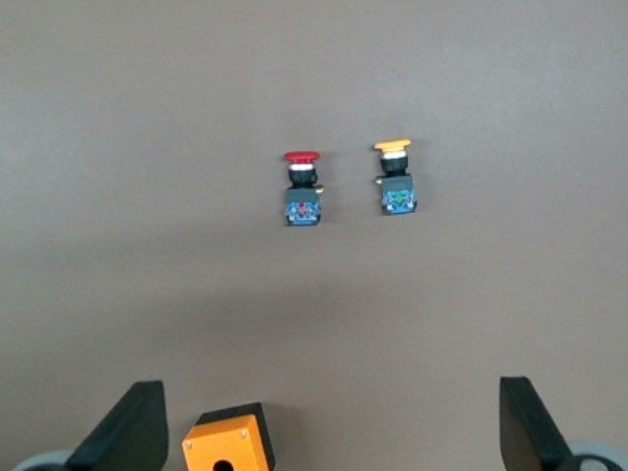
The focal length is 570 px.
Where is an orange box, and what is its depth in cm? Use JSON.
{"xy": [228, 448], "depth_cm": 57.8}
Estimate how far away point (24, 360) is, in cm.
64.4
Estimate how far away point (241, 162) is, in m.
0.626
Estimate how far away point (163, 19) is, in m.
0.620
